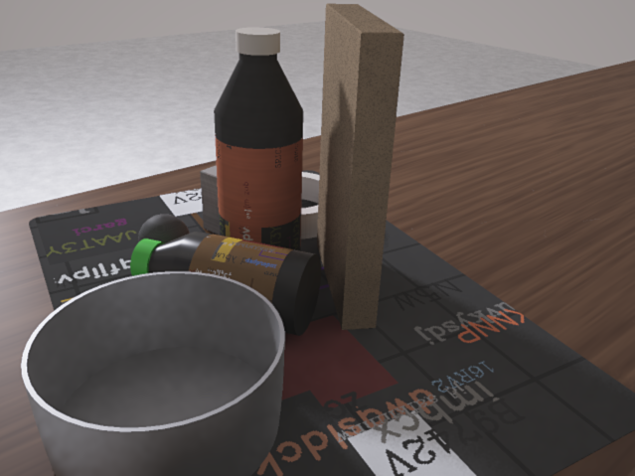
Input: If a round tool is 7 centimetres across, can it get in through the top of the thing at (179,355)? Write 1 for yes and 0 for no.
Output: 1
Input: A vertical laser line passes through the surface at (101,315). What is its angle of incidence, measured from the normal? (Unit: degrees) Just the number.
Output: 88
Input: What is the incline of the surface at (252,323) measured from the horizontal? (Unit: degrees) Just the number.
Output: 88
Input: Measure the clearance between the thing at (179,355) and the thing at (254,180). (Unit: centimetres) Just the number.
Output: 8
